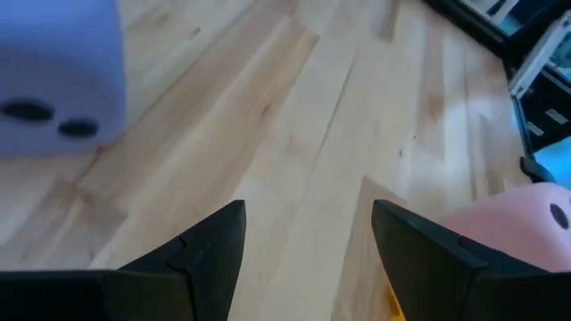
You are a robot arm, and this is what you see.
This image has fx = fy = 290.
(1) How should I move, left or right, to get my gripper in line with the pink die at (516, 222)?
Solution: right
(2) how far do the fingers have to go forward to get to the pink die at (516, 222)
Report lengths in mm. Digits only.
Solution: 64
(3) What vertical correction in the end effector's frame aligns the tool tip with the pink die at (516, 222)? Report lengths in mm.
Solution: down 44
